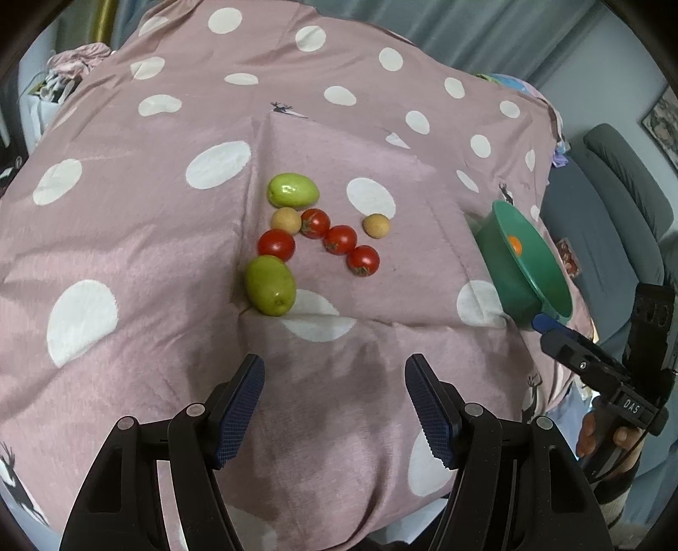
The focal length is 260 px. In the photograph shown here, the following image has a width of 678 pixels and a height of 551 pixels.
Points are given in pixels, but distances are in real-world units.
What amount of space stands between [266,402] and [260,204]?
0.164 m

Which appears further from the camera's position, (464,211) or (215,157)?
(464,211)

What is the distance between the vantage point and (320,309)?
20.6 centimetres

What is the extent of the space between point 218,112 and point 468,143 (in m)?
0.596

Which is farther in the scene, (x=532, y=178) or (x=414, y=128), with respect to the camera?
(x=532, y=178)

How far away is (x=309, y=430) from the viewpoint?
14.2 cm

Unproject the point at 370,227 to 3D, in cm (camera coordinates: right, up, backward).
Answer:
(3.5, 6.3, -26.0)

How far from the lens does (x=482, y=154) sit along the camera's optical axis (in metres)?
0.551

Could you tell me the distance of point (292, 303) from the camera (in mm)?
173

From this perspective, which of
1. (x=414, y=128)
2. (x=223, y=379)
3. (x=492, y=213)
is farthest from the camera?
(x=414, y=128)

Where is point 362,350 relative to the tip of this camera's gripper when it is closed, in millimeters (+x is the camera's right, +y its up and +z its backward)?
(17, -5, -37)

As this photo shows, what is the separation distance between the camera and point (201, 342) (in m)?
0.133

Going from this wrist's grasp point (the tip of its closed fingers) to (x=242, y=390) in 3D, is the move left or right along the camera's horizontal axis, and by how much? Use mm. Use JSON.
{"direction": "left", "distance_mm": 35}

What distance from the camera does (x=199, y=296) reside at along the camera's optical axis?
5.89 inches

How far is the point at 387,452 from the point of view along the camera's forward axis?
0.144 meters

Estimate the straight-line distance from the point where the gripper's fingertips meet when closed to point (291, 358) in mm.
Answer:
35

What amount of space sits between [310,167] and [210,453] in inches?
11.62

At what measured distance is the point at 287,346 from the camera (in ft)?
0.499

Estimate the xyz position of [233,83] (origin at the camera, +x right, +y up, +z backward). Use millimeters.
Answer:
(-186, 372, -334)

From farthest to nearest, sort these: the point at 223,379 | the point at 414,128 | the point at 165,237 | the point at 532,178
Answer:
1. the point at 532,178
2. the point at 414,128
3. the point at 165,237
4. the point at 223,379

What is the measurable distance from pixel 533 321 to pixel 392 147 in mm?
312

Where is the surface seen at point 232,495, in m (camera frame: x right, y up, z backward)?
(-0.061, -0.119, -0.107)

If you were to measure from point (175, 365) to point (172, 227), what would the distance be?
0.105 m

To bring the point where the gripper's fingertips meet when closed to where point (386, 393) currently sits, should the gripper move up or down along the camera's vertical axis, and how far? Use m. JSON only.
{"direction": "down", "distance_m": 0.034}

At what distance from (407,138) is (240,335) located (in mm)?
501

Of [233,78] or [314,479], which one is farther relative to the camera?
[233,78]

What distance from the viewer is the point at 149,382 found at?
12.1 cm
